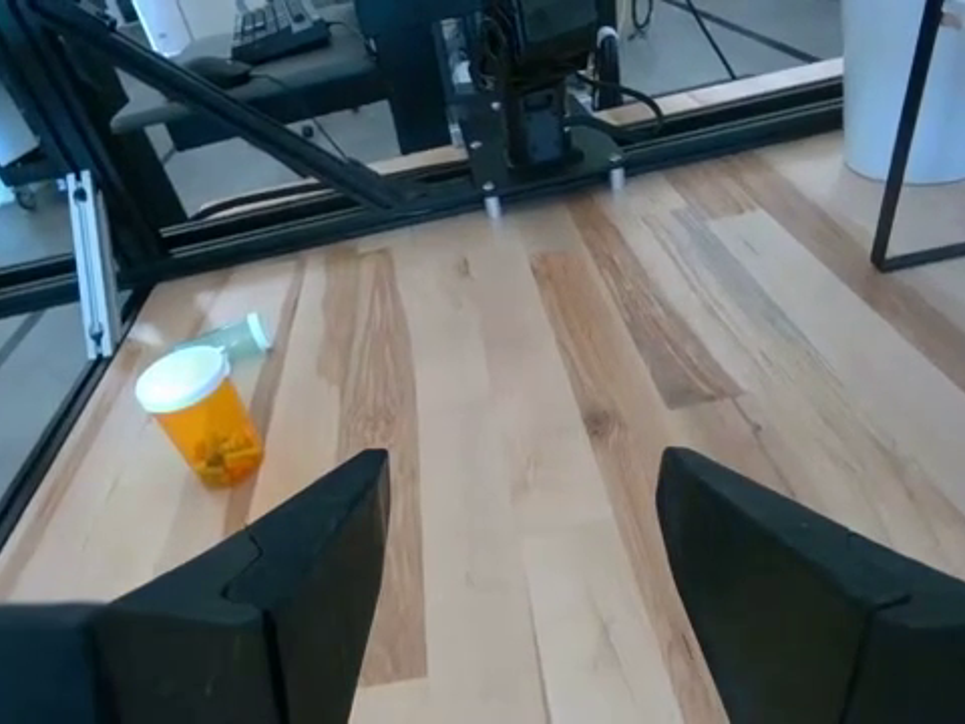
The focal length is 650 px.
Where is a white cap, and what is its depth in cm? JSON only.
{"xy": [179, 381], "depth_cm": 32.4}
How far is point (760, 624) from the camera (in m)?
0.08
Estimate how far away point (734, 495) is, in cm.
8.5
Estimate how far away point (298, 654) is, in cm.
6.4
